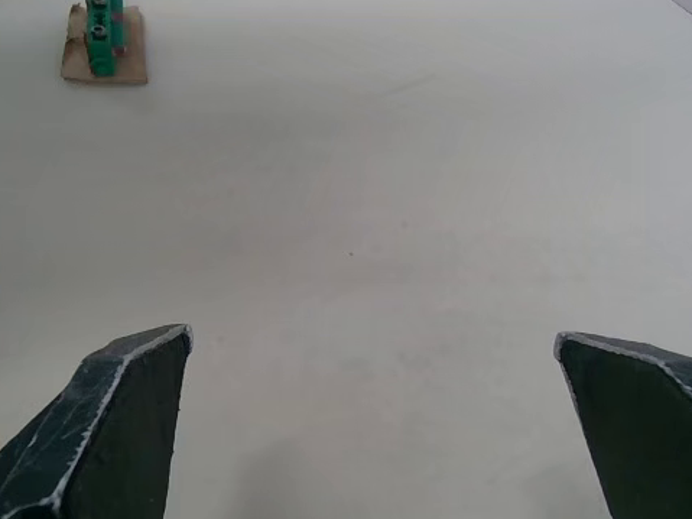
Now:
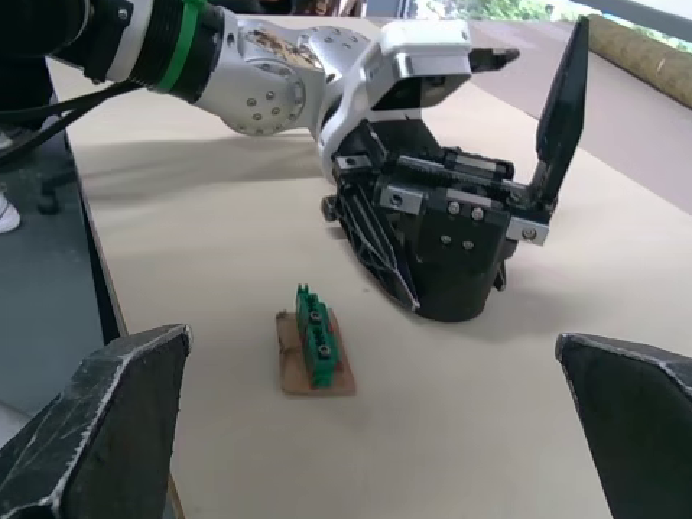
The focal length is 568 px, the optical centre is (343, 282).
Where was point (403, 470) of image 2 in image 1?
[167, 140]
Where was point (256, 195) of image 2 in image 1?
out of view
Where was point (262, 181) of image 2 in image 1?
out of view
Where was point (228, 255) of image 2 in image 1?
out of view
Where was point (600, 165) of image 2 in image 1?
out of view
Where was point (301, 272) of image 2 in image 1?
out of view
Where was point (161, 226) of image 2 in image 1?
out of view
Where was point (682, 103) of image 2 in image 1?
out of view
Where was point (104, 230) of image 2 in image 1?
out of view
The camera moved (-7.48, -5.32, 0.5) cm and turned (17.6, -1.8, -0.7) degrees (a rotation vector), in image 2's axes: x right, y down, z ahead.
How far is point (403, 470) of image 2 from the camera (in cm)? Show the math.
Match in image 1: (167, 140)
Lens distortion: small
With the camera's turn undone = (167, 140) rotated by (-17.6, 1.8, 0.7) degrees = (192, 316)
Parallax in x = 192 − 403 = -211 px
Pixels from centre = 192 − 343 = -151 px
Depth = (focal length × move right − pixels from centre × move ahead) ÷ parallax = (568 × (-7.48) − (-151) × 0.5) ÷ (-211) = (-4248.64 − (-75.5)) ÷ (-211) = -4173.14 ÷ (-211) = 19.8 cm
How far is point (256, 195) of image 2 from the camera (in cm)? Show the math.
Match in image 1: out of view, so can't triangulate
Depth ≈ 33.3 cm
